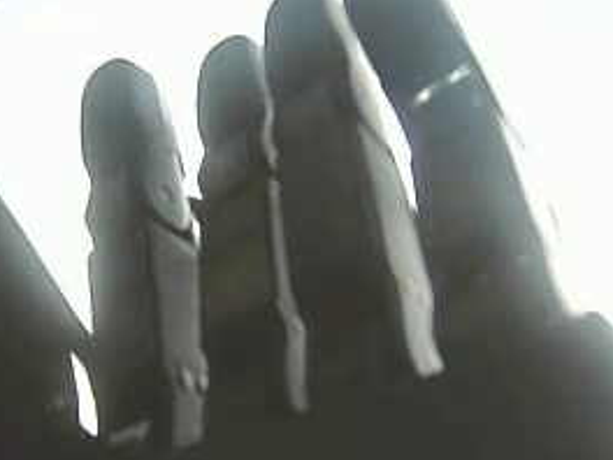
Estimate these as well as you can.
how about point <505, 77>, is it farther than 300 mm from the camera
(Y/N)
Y.
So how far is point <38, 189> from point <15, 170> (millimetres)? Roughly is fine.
32
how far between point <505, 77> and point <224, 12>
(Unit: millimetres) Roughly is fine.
244
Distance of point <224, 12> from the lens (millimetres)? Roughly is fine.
657
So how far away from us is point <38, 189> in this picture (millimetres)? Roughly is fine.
739
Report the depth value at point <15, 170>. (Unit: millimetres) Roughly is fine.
741
